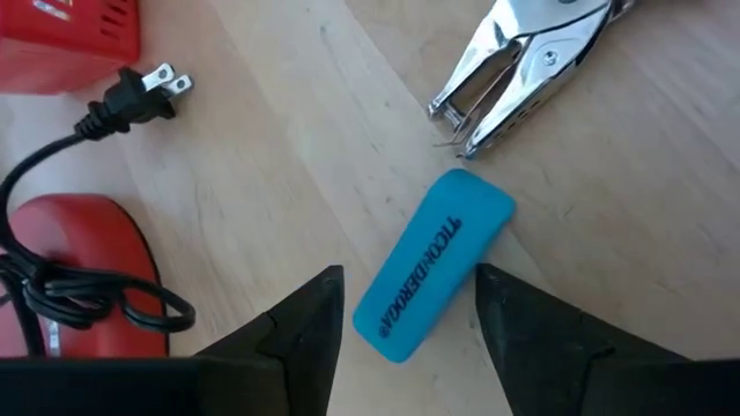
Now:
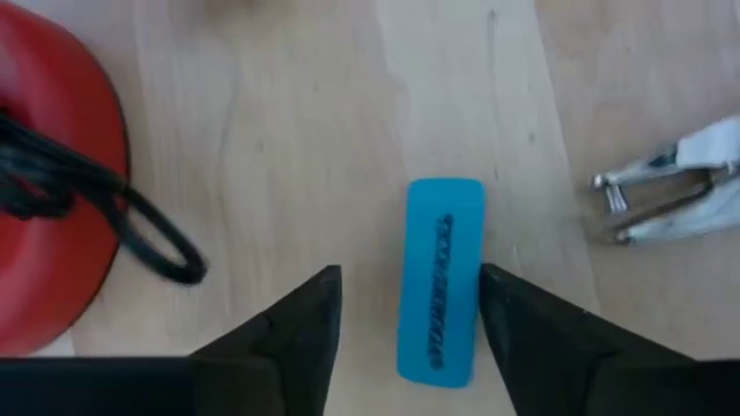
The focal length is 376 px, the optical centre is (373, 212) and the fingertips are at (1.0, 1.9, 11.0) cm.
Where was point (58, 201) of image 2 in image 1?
[103, 306]
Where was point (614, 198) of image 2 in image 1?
[450, 114]
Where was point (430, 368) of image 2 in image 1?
[378, 335]
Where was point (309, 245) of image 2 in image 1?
[278, 271]
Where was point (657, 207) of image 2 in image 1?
[481, 101]
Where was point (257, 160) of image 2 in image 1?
[223, 224]
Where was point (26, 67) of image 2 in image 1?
[72, 231]
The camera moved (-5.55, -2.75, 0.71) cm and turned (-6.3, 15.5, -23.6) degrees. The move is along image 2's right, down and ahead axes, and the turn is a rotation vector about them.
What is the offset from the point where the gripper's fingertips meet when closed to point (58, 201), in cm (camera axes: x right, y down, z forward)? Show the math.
In image 1: (103, 306)
Lens distortion: small
Without the rotation = (103, 306) rotated by (6.3, -15.5, 23.6) degrees = (-102, 112)
Disparity in x = -102 - 58 = -160 px
Pixels from centre = -102 - 373 = -475 px
Depth = (focal length × move right - pixels from centre × move ahead) / disparity = (376 × (-5.55) - (-475) × 0.71) / (-160) = (-2086.8 - (-337.25)) / (-160) = -1749.55 / (-160) = 10.9 cm
Right of the camera ≈ -9.3 cm
Down from the camera ≈ -0.3 cm
From the fingertips = (right, down, depth) - fingertips = (-9.3, -0.3, 10.9) - (1.0, 1.9, 11.0) = (-10.3, -2.2, -0.1) cm
Between the fingers? no
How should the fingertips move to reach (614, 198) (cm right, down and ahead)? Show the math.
In image 1: (450, 114)
Lens distortion: small
Without the rotation = (450, 114) rotated by (6.3, -15.5, 23.6) degrees = (392, 92)
Disparity in x = 392 - 614 = -222 px
Pixels from centre = 392 - 373 = 19 px
Depth = (focal length × move right - pixels from centre × move ahead) / disparity = (376 × (-5.55) - 19 × 0.71) / (-222) = (-2086.8 - 13.49) / (-222) = -2100.29 / (-222) = 9.5 cm
Right of the camera = (x - centre x) × depth / focal length = (614 - 373) × 9.5 / 376 = 6.1 cm
Down from the camera = (y - centre y) × depth / focal length = (198 - 212) × 9.5 / 376 = -0.4 cm
From the fingertips = (right, down, depth) - fingertips = (6.1, -0.4, 9.5) - (1.0, 1.9, 11.0) = (5.1, -2.3, -1.5) cm
Between the fingers? no
